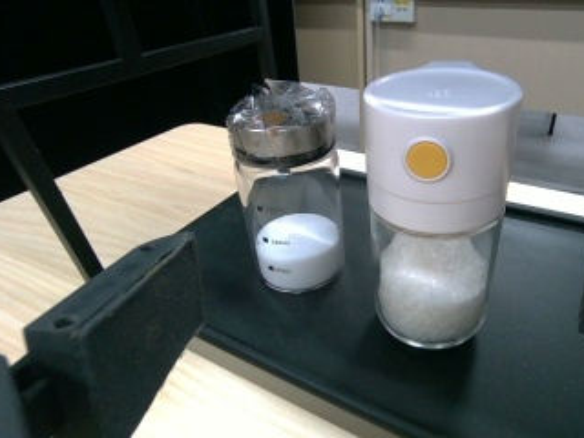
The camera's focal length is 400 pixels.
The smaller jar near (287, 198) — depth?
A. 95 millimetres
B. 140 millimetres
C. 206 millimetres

C

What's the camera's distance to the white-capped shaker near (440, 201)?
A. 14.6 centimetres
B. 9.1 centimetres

A

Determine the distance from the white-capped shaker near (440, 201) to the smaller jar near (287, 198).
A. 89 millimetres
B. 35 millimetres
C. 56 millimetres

A

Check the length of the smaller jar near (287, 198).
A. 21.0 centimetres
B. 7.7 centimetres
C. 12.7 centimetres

C

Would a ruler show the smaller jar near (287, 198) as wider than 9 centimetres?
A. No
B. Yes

A

